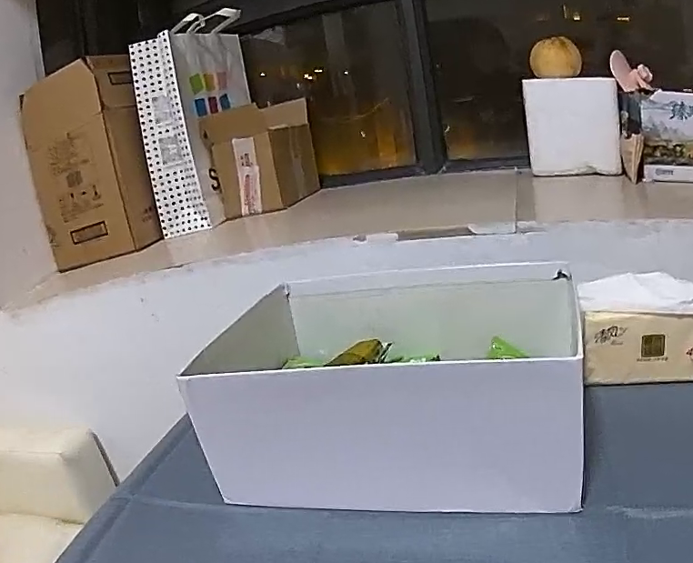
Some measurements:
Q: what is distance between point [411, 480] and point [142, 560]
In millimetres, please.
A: They're about 223 millimetres apart.
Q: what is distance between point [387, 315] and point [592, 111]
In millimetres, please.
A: They're about 603 millimetres apart.
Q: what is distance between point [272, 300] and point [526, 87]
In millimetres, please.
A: They're about 630 millimetres apart.
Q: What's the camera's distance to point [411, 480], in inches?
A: Point [411, 480] sits about 14.2 inches away.
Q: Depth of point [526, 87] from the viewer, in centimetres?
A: That's 90.7 centimetres.
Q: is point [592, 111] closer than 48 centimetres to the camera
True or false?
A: false
